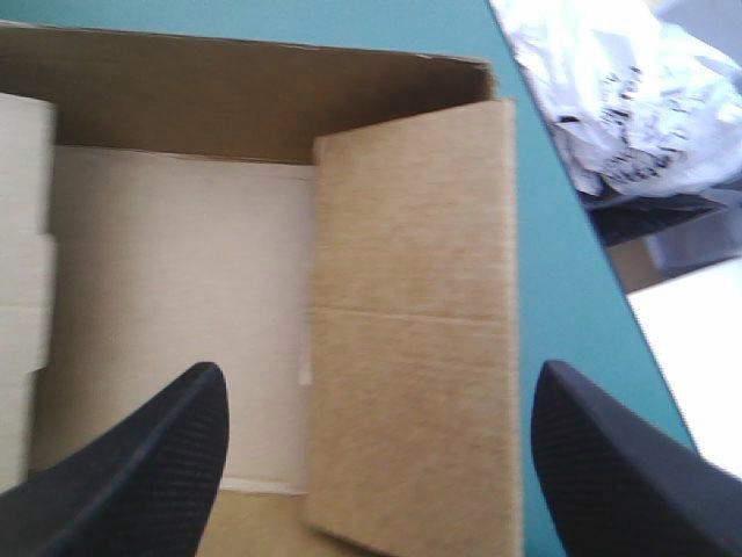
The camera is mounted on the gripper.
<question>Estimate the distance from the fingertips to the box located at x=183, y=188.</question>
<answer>9 in</answer>
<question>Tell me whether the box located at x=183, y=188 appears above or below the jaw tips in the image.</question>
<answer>above</answer>
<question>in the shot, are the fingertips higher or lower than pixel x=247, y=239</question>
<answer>lower</answer>
